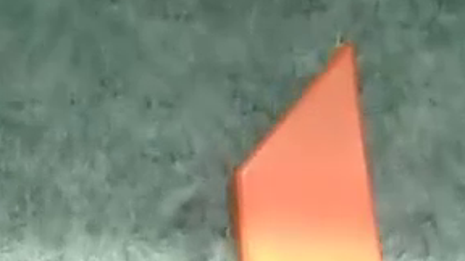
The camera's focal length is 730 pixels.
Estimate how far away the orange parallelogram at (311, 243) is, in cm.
13.5
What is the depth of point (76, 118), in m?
0.146
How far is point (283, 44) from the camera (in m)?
0.150
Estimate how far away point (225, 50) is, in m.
0.150
